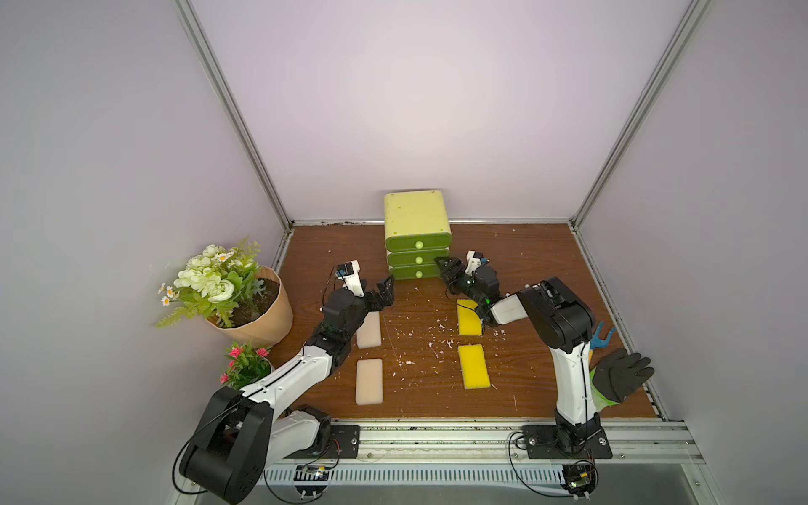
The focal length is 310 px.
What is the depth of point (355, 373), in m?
0.84
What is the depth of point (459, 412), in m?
0.80
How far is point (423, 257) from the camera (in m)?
0.97
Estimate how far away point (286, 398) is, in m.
0.50
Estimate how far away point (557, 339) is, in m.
0.56
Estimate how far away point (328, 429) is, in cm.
67.9
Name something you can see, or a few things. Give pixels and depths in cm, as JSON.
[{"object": "tan paper flower pot", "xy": [273, 326], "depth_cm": 79.2}, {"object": "white flower bouquet", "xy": [212, 283], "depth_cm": 66.9}, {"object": "aluminium front rail", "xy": [384, 443], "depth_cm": 76.3}]
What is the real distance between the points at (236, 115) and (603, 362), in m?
1.28
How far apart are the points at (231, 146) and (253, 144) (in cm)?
6.4
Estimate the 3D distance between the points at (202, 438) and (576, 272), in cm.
111.7
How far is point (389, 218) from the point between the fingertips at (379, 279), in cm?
20.2
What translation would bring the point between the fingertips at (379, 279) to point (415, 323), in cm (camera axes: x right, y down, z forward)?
10.0, 15.0, 11.2
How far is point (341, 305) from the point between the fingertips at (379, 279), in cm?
21.9
